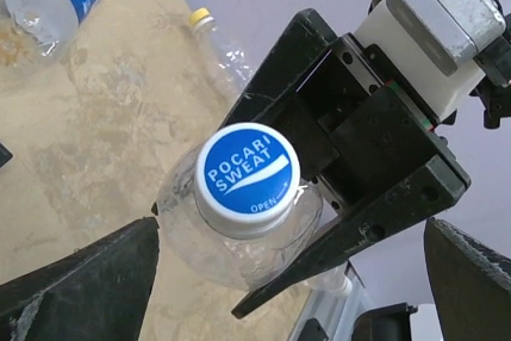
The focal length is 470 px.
1. Which of the bottle at pixel (30, 19) or the cap at pixel (248, 163) has the larger y coordinate if y increases upward in the image?
the bottle
2. A scanner reads this picture one horizontal line at a time, beginning with the bottom line. Which of the bottle at pixel (30, 19) or the cap at pixel (248, 163) does it reach first?
the cap
3. If this photo were rotated 90 degrees clockwise, would the bottle at pixel (30, 19) end up above or below the cap at pixel (248, 163)?
above
4. With the camera turned upside down around its lens axis, which side of the bottle at pixel (30, 19) would the cap at pixel (248, 163) be on, right or left?
left
